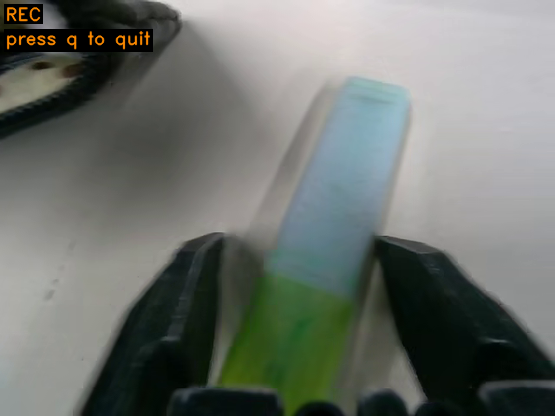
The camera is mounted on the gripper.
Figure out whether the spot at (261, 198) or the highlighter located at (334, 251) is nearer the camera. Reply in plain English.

Measured from the camera, the closer of the highlighter located at (334, 251) and the spot at (261, 198) is the highlighter located at (334, 251).

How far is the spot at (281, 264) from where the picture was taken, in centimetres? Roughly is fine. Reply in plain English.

Relative to the camera, the spot at (281, 264) sits at a depth of 9 centimeters.

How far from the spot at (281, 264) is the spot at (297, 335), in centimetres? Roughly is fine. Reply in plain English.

The estimated distance from the spot at (281, 264) to the spot at (297, 335) is 2 centimeters.

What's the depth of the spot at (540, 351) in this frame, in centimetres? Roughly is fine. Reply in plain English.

From the viewpoint of this photo, the spot at (540, 351) is 6 centimeters away.

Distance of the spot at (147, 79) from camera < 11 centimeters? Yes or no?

No.

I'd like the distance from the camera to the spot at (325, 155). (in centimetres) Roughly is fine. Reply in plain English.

The spot at (325, 155) has a depth from the camera of 11 centimeters.

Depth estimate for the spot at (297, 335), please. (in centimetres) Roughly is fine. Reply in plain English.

Along the camera's viewing axis, the spot at (297, 335) is 8 centimeters out.

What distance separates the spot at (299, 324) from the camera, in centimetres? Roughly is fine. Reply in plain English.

From the viewpoint of this photo, the spot at (299, 324) is 8 centimeters away.

